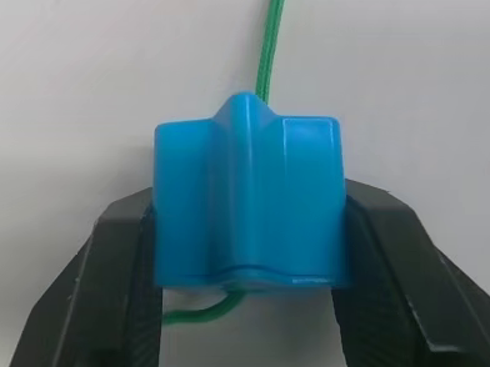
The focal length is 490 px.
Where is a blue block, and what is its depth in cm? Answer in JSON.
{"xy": [250, 194], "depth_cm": 7.4}
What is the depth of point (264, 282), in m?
0.072
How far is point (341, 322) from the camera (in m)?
0.086
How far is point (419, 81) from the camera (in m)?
0.111
